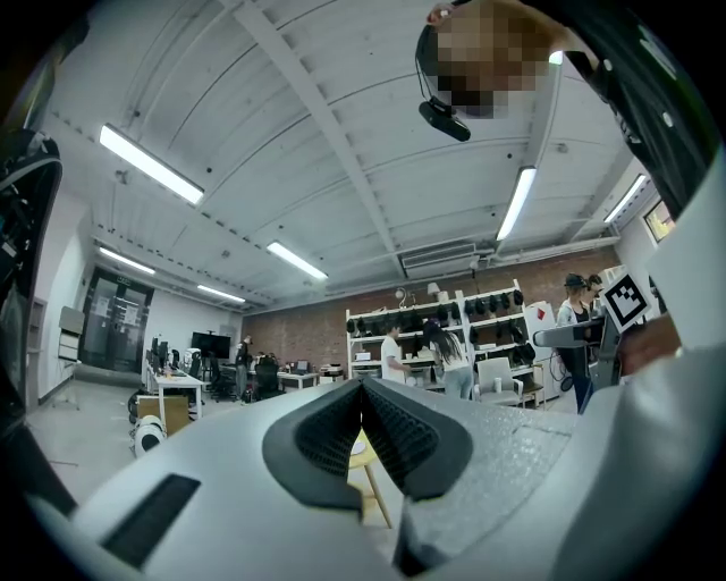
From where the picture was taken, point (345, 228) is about 2.45 metres away.
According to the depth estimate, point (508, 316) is 2.28 metres from the camera.
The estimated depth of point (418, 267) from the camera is 3.06 metres.
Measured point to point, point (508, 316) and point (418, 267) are 1.77 metres apart.
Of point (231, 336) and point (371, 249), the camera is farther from point (231, 336).
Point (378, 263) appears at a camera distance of 3.50 metres.
